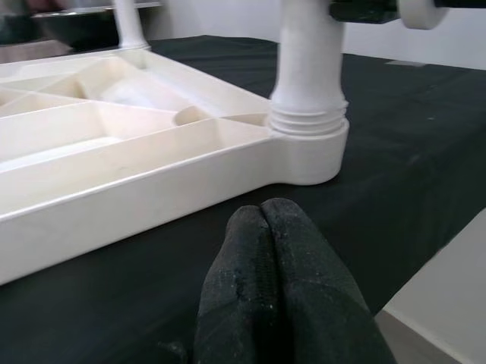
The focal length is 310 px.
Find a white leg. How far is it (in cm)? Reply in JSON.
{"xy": [309, 104], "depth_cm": 19.6}
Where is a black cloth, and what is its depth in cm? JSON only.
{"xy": [407, 189], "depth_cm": 23.0}
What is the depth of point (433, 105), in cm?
35.6
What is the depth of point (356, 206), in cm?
20.6
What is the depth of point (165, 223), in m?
0.193
